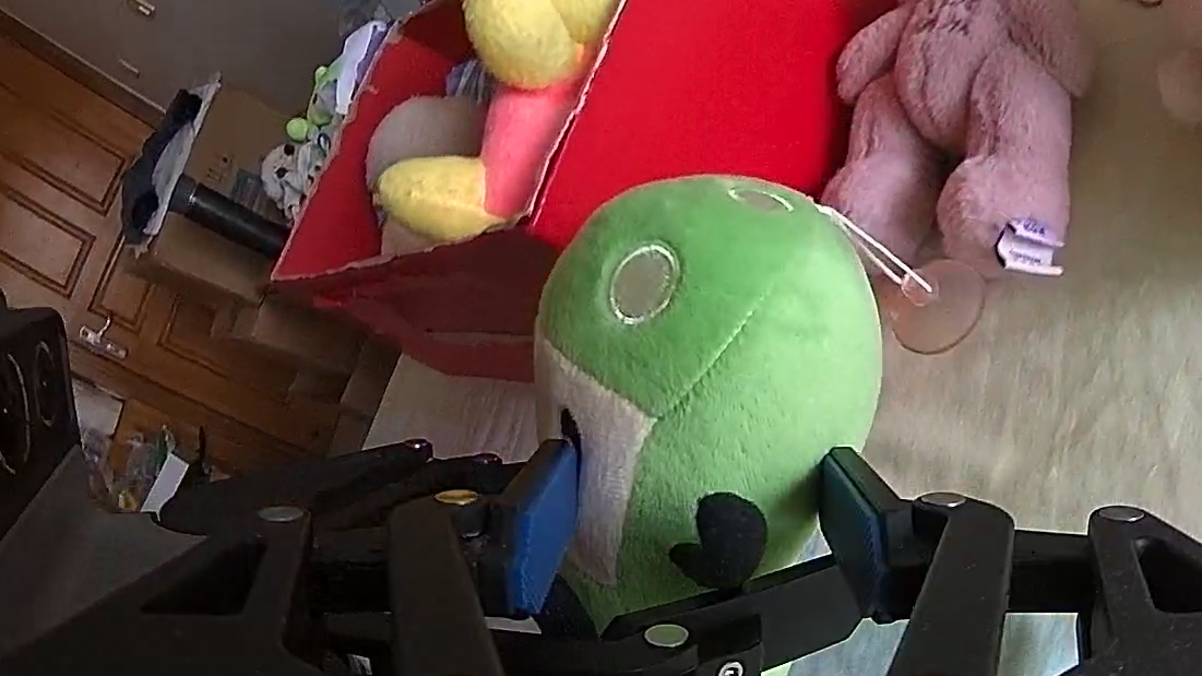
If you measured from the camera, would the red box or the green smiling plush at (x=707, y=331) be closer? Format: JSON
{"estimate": "green smiling plush"}
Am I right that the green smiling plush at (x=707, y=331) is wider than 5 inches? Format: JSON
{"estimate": false}
